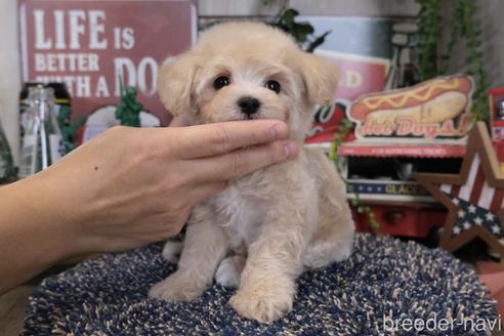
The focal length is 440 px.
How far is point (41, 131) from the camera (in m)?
0.49
